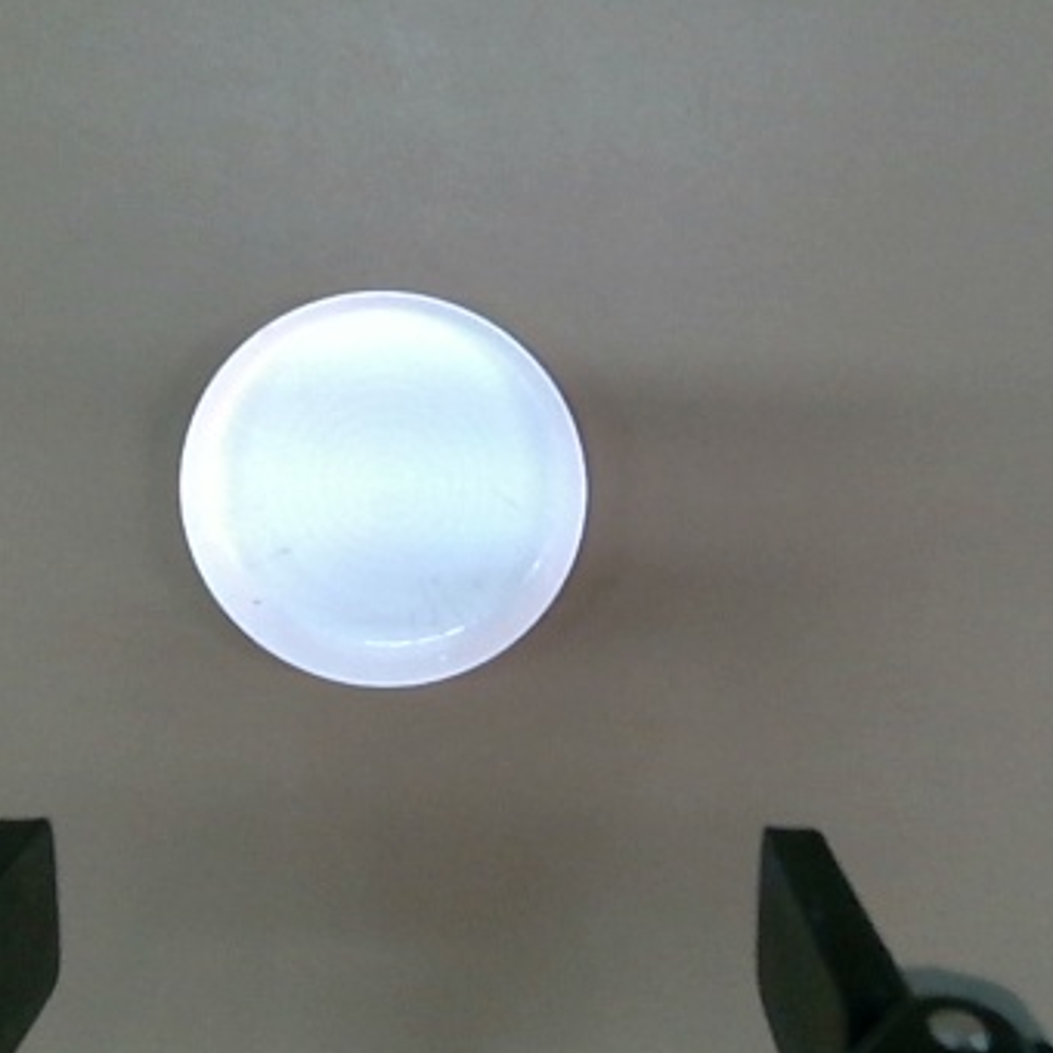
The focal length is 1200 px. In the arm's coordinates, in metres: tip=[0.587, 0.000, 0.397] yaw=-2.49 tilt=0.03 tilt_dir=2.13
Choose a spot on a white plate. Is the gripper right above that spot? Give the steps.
White plate: at (382, 463)
Spot straight below the gripper: (467, 424)
Offset right in the image ≈ -0.040 m
Offset up in the image ≈ -0.017 m
Image right, in the arm's axes = (cos(yaw), sin(yaw)) = (cos(-2.49), sin(-2.49)) = (-0.795, -0.606)
Image up, in the arm's axes = (-sin(yaw), cos(yaw)) = (0.606, -0.795)
Move = offset right × image right + offset up × image up = -0.040 × (-0.795, -0.606) + (-0.017) × (0.606, -0.795) = (0.021, 0.038) m
Target = tip + move = (0.587, 0.000) + (0.021, 0.038) = (0.608, 0.038) m
Distance to move = √(0.021² + 0.038²) = 0.043 m
Lined up (within 0.02 m)? 0.043 ≥ 0.02, so no
